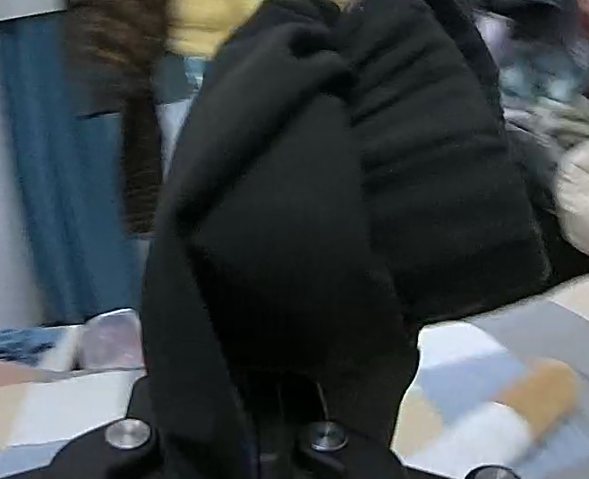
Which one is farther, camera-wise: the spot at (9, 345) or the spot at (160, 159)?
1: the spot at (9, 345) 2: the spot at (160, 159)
2: the spot at (160, 159)
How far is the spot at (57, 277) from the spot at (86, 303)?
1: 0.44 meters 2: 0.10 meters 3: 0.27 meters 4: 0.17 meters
4: 0.17 meters
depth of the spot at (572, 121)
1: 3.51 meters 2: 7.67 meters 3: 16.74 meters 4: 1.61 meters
4: 1.61 meters
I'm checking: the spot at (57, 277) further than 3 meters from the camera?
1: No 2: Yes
1: No
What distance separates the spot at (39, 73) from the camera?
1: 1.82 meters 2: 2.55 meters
1: 1.82 meters
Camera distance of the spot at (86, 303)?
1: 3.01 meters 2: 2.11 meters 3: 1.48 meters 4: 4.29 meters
2: 2.11 meters
